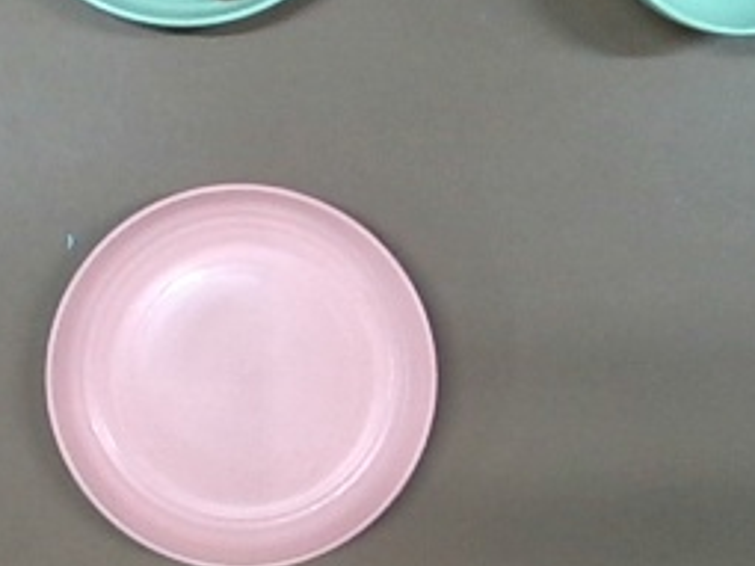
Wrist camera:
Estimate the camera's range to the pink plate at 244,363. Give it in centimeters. 60.7 centimeters
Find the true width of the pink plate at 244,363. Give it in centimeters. 20.2 centimeters
